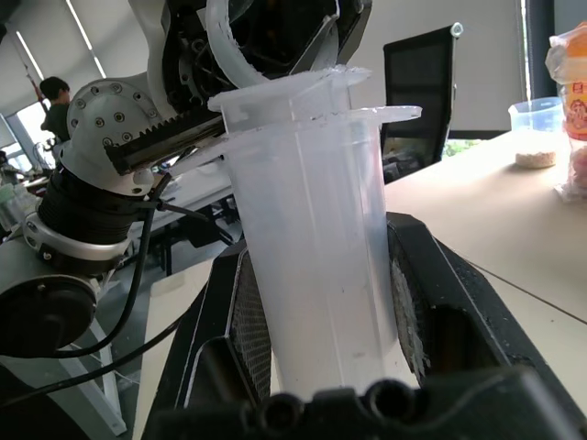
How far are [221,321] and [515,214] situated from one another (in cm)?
49.8

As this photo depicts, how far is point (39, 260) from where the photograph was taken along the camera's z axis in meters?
0.226

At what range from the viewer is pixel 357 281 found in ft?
0.257

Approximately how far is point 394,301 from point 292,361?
2.9cm

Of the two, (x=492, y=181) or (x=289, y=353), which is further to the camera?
(x=492, y=181)

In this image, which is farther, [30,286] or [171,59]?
[30,286]

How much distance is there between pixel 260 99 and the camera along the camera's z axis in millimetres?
74

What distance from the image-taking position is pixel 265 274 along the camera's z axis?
0.081 metres

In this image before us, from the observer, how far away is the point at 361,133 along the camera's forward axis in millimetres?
72

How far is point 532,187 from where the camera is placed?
0.510m

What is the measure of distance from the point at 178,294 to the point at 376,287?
54.2 centimetres

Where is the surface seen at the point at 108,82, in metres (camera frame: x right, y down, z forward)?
(-0.093, -0.071, 0.185)

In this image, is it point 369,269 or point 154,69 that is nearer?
point 369,269

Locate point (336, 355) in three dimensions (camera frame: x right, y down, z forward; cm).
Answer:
(1.1, 3.1, 8.3)

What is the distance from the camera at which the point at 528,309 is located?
315 millimetres

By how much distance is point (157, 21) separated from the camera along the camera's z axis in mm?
144

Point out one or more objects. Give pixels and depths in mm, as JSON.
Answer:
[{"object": "syringe barrel", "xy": [313, 239], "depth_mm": 75}]

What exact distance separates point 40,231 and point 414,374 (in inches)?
9.08
